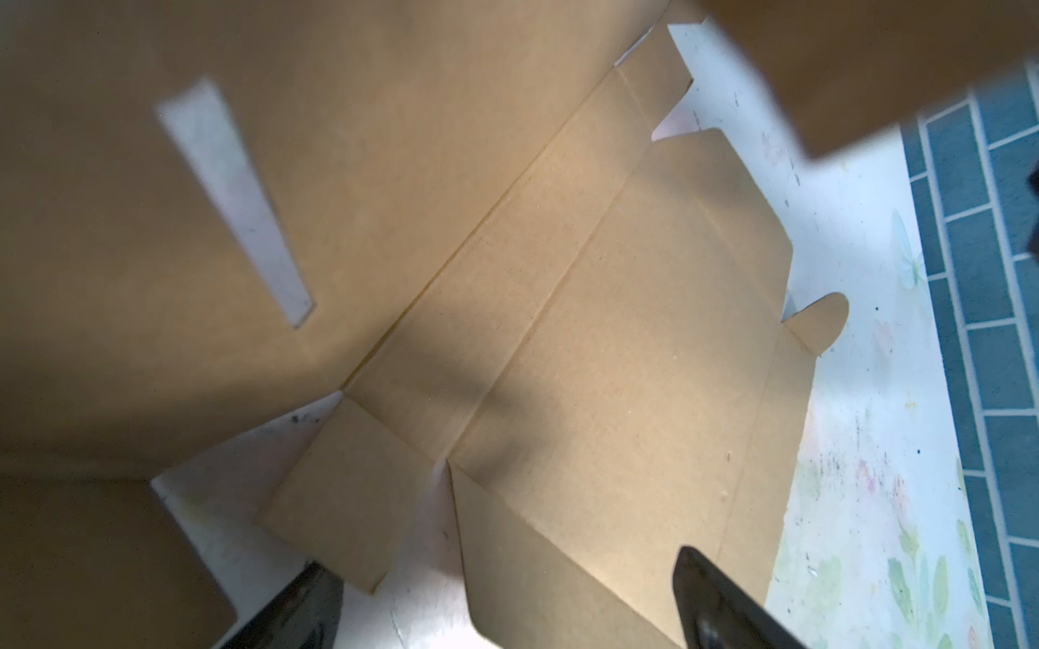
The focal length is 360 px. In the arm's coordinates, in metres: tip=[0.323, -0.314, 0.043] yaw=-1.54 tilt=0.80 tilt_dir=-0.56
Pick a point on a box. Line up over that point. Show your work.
Box: at (593, 363)
Where the gripper would land: (453, 534)
Gap right in the picture ≈ 0.063 m
Gap up in the picture ≈ 0.057 m
Picture right, in the arm's axes = (cos(yaw), sin(yaw)) = (cos(-1.54), sin(-1.54)) = (0.031, -1.000)
Picture up, in the arm's axes = (-sin(yaw), cos(yaw)) = (1.000, 0.031)
Move = gap right * picture right + gap up * picture up = 0.063 * (0.031, -1.000) + 0.057 * (1.000, 0.031) = (0.059, -0.061) m
New position = tip + move = (0.323, -0.314) + (0.059, -0.061) = (0.382, -0.375) m
Distance to move = sqrt(0.059^2 + (-0.061)^2) = 0.085 m
Lined up already (within 0.02 m)? 0.085 >= 0.02, so no
